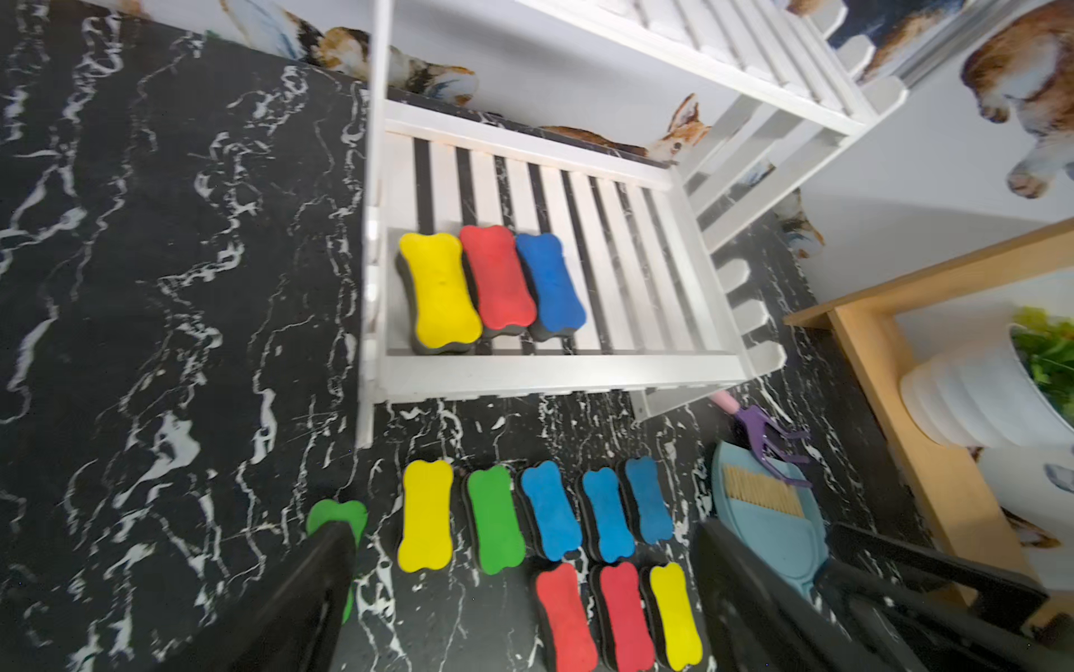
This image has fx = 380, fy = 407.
<question>Checking: how far is the yellow eraser @ [684, 649] from my camera right now? Roughly is fine.</question>
<answer>320 mm.</answer>
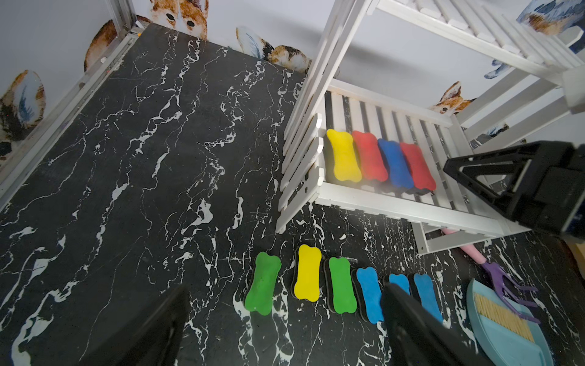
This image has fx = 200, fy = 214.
<question>Checking: how far is the red eraser @ [372, 166] from my camera right now? Roughly is fine.</question>
<answer>251 mm.</answer>
